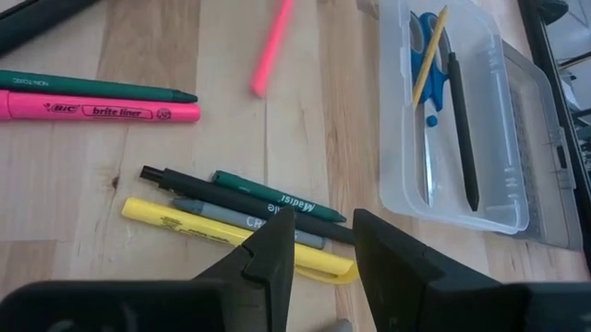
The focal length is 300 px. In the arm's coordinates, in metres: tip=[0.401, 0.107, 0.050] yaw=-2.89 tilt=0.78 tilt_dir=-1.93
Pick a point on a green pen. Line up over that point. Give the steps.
Green pen: at (93, 88)
Where the gripper would land: (255, 228)
Gap right in the picture ≈ -0.084 m
Gap up in the picture ≈ 0.059 m
Picture right, in the arm's axes = (cos(yaw), sin(yaw)) = (cos(-2.89), sin(-2.89)) = (-0.969, -0.249)
Picture up, in the arm's axes = (-sin(yaw), cos(yaw)) = (0.249, -0.969)
Move = gap right · picture right + gap up · picture up = -0.084 · (-0.969, -0.249) + 0.059 · (0.249, -0.969) = (0.096, -0.036) m
Goal = tip + move = (0.401, 0.107) + (0.096, -0.036) = (0.497, 0.071) m
Distance to move = √(0.096² + (-0.036)²) = 0.103 m
Already lined up (within 0.02 m)? 0.103 ≥ 0.02, so no
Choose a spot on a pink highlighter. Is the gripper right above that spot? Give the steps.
Pink highlighter: at (102, 111)
Where the gripper would land: (255, 228)
Gap right in the picture ≈ -0.079 m
Gap up in the picture ≈ 0.048 m
Picture right, in the arm's axes = (cos(yaw), sin(yaw)) = (cos(-2.89), sin(-2.89)) = (-0.969, -0.249)
Picture up, in the arm's axes = (-sin(yaw), cos(yaw)) = (0.249, -0.969)
Move = gap right · picture right + gap up · picture up = -0.079 · (-0.969, -0.249) + 0.048 · (0.249, -0.969) = (0.089, -0.027) m
Goal = tip + move = (0.401, 0.107) + (0.089, -0.027) = (0.490, 0.080) m
Distance to move = √(0.089² + (-0.027)²) = 0.093 m
Lined up (within 0.02 m)? 0.093 ≥ 0.02, so no
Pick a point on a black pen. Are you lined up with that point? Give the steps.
Black pen: at (462, 130)
Where the gripper would land: (255, 228)
Gap right in the picture ≈ 0.185 m
Gap up in the picture ≈ 0.090 m
Picture right, in the arm's axes = (cos(yaw), sin(yaw)) = (cos(-2.89), sin(-2.89)) = (-0.969, -0.249)
Picture up, in the arm's axes = (-sin(yaw), cos(yaw)) = (0.249, -0.969)
Move = gap right · picture right + gap up · picture up = 0.185 · (-0.969, -0.249) + 0.090 · (0.249, -0.969) = (-0.157, -0.133) m
Goal = tip + move = (0.401, 0.107) + (-0.157, -0.133) = (0.244, -0.026) m
Distance to move = √((-0.157)² + (-0.133)²) = 0.206 m
Lined up (within 0.02 m)? 0.206 ≥ 0.02, so no
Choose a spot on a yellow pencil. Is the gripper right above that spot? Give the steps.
Yellow pencil: at (427, 57)
Where the gripper would land: (255, 228)
Gap right in the picture ≈ 0.145 m
Gap up in the picture ≈ 0.149 m
Picture right, in the arm's axes = (cos(yaw), sin(yaw)) = (cos(-2.89), sin(-2.89)) = (-0.969, -0.249)
Picture up, in the arm's axes = (-sin(yaw), cos(yaw)) = (0.249, -0.969)
Move = gap right · picture right + gap up · picture up = 0.145 · (-0.969, -0.249) + 0.149 · (0.249, -0.969) = (-0.103, -0.180) m
Goal = tip + move = (0.401, 0.107) + (-0.103, -0.180) = (0.298, -0.073) m
Distance to move = √((-0.103)² + (-0.180)²) = 0.207 m
Lined up (within 0.02 m)? 0.207 ≥ 0.02, so no
